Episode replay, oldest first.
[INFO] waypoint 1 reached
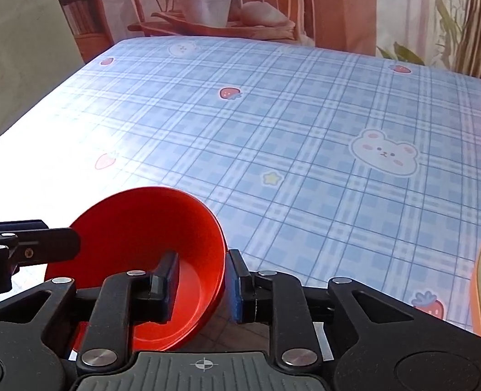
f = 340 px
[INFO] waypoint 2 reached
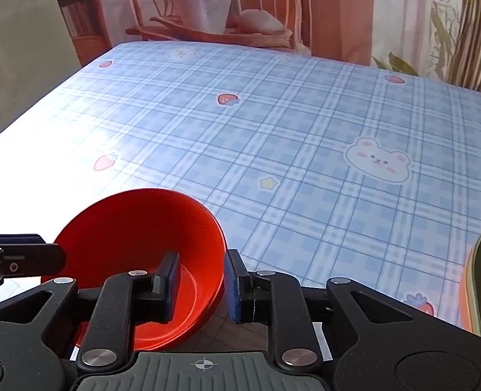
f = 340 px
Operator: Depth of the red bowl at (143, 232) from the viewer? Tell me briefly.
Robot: 19.1 cm from the camera.
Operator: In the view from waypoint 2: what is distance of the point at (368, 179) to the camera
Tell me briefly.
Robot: 29.5 cm, roughly.
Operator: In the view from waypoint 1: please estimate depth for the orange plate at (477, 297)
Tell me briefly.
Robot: Approximately 16.3 cm.
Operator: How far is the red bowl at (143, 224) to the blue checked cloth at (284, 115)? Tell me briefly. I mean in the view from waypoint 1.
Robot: 21.5 cm or so.
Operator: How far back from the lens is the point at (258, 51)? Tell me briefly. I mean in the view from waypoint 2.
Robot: Around 50.3 cm.
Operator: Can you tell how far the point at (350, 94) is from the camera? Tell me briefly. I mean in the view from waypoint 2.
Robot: About 38.8 cm from the camera.
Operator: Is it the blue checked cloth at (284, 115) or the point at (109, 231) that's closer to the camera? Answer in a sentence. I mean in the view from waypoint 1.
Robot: The nearer one is the point at (109, 231).
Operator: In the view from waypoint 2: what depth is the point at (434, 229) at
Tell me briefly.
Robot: About 25.0 cm.
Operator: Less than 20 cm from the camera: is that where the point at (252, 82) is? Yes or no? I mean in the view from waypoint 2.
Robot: no
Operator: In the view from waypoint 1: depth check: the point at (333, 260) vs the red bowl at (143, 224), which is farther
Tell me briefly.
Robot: Probably the point at (333, 260).
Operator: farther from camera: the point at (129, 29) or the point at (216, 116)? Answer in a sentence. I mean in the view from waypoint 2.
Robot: That would be the point at (129, 29).
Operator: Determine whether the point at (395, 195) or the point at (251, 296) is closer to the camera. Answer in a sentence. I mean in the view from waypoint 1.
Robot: The point at (251, 296) is closer to the camera.
